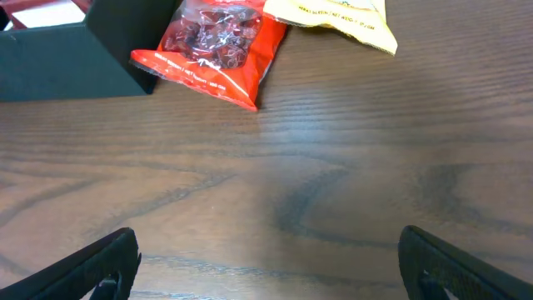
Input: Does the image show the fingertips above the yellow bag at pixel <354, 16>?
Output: No
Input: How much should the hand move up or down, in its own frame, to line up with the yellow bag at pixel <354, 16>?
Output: Up 0.078 m
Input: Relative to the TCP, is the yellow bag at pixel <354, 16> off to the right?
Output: Yes
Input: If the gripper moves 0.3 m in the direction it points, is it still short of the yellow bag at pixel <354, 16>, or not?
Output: No
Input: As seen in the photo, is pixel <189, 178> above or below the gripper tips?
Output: Above
